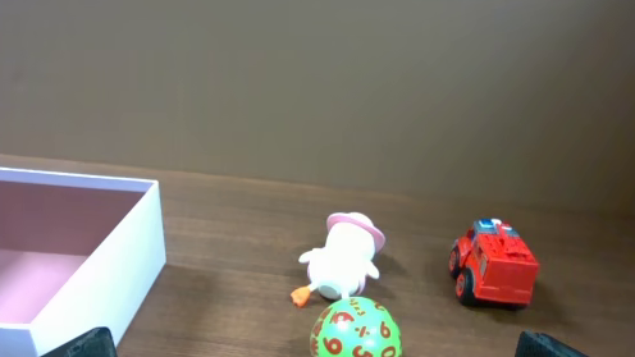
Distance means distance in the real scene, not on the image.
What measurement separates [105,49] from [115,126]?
108 mm

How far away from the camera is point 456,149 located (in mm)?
599

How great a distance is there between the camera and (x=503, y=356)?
0.33 meters

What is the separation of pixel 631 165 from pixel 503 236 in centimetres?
36.4

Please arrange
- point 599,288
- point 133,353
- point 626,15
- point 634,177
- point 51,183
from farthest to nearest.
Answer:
point 634,177 → point 626,15 → point 599,288 → point 51,183 → point 133,353

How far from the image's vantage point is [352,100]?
57.9 cm

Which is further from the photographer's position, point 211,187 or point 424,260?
point 211,187

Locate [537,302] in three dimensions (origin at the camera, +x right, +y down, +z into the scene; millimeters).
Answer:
(220, 124, 403)

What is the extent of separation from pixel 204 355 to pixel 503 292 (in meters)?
0.26

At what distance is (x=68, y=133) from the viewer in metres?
0.62

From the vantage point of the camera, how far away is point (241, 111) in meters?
0.59

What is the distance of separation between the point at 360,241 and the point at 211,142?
0.31 m

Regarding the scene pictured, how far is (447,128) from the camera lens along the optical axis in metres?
0.59

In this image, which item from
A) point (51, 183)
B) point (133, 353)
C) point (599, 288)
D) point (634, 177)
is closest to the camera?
point (133, 353)

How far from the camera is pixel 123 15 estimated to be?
54.9 centimetres

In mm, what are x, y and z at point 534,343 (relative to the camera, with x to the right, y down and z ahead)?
(47, 35, 86)

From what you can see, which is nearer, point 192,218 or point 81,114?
point 192,218

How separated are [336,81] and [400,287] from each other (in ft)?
0.96

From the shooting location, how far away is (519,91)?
56.0 cm

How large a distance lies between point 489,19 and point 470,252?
1.013ft

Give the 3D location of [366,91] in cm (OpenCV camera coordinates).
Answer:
(6.8, -11.8, 57.2)

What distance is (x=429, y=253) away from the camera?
1.542 ft

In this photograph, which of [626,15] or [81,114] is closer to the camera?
[626,15]
